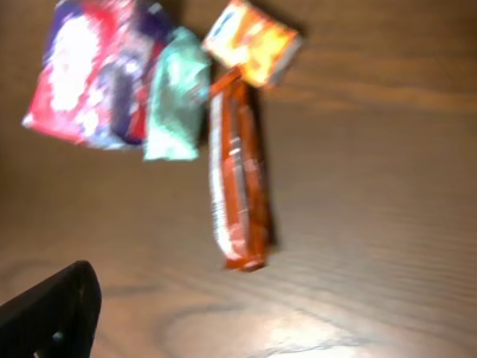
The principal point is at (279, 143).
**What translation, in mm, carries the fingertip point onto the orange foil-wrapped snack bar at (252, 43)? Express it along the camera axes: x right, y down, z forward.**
(-22, -119, 229)

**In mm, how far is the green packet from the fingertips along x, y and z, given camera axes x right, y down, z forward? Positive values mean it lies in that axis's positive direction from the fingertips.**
(-90, -77, 251)

